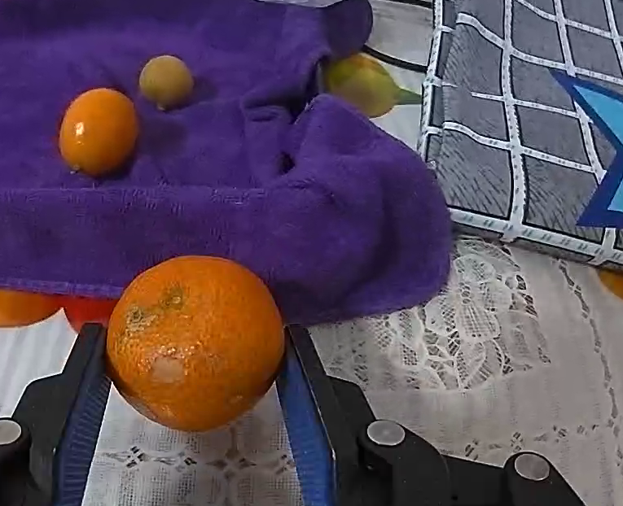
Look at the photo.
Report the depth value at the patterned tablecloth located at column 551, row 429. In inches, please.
Somewhere near 5.4 inches.

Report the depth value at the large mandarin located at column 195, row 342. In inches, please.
Somewhere near 3.9 inches.

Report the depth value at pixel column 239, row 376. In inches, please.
Somewhere near 4.0 inches.

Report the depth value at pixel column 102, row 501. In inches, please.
Somewhere near 4.5 inches.

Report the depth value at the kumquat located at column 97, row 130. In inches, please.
Somewhere near 7.0 inches.

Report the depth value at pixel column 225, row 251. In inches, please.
Somewhere near 5.8 inches.

